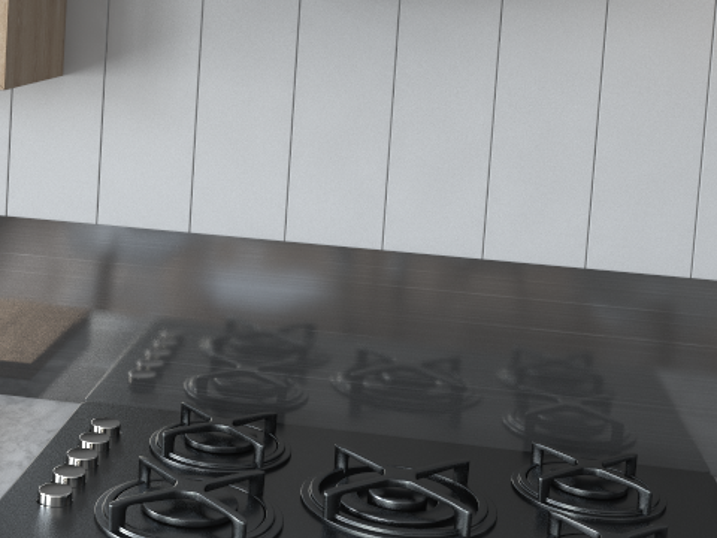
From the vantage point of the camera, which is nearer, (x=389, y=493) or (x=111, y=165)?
(x=389, y=493)

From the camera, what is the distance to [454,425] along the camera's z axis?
2142 mm

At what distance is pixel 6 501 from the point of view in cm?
176

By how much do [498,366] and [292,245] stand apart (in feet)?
1.20

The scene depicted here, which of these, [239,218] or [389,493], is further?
[239,218]

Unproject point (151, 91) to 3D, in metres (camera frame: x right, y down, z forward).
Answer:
(-0.33, -0.28, 2.06)

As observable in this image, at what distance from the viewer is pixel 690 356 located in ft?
6.88

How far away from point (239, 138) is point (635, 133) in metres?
0.60

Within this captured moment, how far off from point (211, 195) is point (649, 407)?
739 mm

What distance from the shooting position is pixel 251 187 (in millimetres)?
2083

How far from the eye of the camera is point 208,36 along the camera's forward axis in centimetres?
204

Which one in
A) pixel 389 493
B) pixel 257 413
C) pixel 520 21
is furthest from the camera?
pixel 257 413

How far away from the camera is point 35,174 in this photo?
210 centimetres

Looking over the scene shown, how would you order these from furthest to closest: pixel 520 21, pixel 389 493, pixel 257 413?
pixel 257 413, pixel 520 21, pixel 389 493

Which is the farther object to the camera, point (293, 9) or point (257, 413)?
point (257, 413)

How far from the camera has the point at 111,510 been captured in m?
1.69

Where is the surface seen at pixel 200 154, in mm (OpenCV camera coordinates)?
(-248, -179, 2078)

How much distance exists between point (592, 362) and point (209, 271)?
23.7 inches

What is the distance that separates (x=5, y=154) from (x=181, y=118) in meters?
0.30

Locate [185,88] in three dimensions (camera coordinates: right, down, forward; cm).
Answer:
(-27, -28, 206)

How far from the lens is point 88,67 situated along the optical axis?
6.75ft

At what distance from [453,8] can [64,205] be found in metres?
0.69

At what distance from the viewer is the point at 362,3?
2.01 meters
